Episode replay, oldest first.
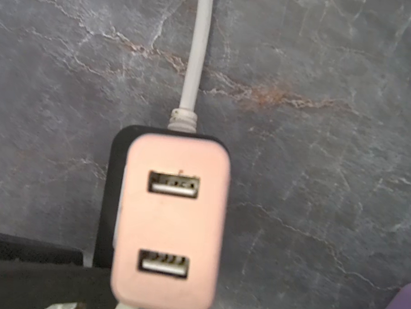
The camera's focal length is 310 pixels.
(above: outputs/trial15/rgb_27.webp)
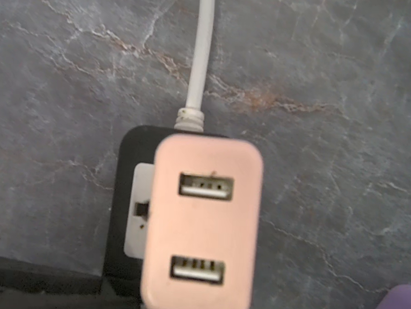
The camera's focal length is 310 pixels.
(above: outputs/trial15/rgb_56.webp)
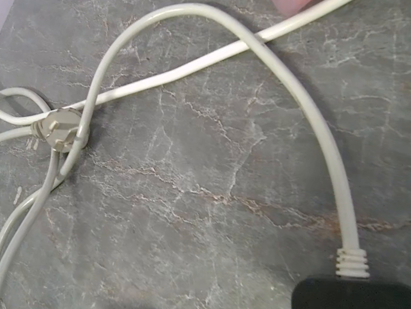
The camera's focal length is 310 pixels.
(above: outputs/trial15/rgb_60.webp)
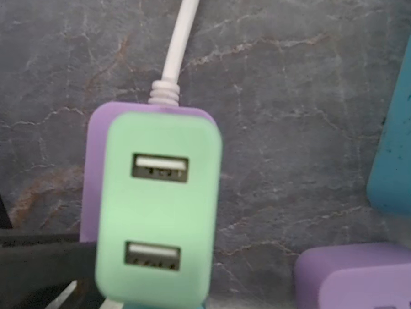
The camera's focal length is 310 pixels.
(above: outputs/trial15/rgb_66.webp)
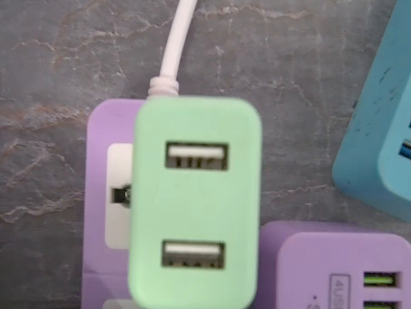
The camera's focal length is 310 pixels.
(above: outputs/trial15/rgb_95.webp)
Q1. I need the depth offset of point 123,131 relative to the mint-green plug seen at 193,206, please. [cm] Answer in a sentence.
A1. The range offset of point 123,131 beyond the mint-green plug seen at 193,206 is 4.7 cm.

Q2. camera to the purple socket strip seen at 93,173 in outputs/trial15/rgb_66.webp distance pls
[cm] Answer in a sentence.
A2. The purple socket strip seen at 93,173 in outputs/trial15/rgb_66.webp has a depth from the camera of 10.7 cm.

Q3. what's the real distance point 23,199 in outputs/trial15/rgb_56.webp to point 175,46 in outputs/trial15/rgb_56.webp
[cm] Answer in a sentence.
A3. Going straight from point 23,199 in outputs/trial15/rgb_56.webp to point 175,46 in outputs/trial15/rgb_56.webp covers 10.4 cm.

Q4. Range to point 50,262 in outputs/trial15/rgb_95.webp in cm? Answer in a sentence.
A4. Seen from the camera, point 50,262 in outputs/trial15/rgb_95.webp lies at a depth of 12.6 cm.

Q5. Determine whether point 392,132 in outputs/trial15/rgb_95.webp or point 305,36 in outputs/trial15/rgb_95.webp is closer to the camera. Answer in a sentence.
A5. Between point 392,132 in outputs/trial15/rgb_95.webp and point 305,36 in outputs/trial15/rgb_95.webp, the one that comes first in depth is point 392,132 in outputs/trial15/rgb_95.webp.

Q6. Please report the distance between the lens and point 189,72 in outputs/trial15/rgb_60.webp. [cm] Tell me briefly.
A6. The camera depth at point 189,72 in outputs/trial15/rgb_60.webp is 22.8 cm.

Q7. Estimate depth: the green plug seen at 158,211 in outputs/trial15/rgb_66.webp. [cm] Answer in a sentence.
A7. The green plug seen at 158,211 in outputs/trial15/rgb_66.webp has a depth from the camera of 7.3 cm.

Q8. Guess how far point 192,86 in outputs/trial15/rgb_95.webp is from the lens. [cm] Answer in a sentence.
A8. From where the picture was taken, point 192,86 in outputs/trial15/rgb_95.webp is about 14.0 cm away.

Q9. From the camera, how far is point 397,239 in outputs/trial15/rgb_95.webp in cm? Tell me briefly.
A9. The camera depth at point 397,239 in outputs/trial15/rgb_95.webp is 11.0 cm.

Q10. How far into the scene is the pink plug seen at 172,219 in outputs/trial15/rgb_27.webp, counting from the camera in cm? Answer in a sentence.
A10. The pink plug seen at 172,219 in outputs/trial15/rgb_27.webp appears at a camera distance of 7.4 cm.

